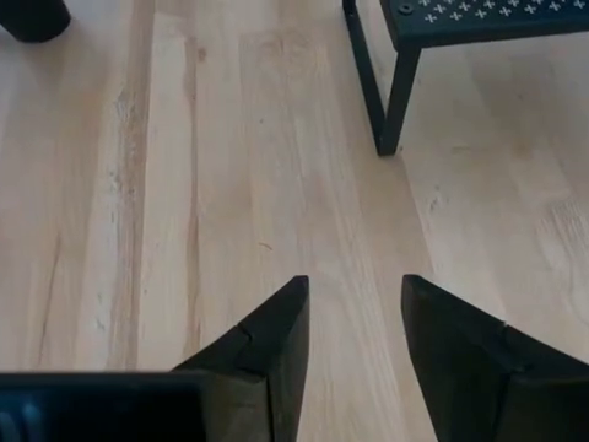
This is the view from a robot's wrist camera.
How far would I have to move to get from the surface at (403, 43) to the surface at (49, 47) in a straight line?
0.401 meters.
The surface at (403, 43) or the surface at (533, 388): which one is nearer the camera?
The surface at (533, 388).
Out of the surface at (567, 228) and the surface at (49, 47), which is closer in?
The surface at (567, 228).
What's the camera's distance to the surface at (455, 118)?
0.374 meters.
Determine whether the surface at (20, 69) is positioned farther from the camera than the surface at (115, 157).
Yes.
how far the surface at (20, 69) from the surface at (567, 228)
0.560 meters.
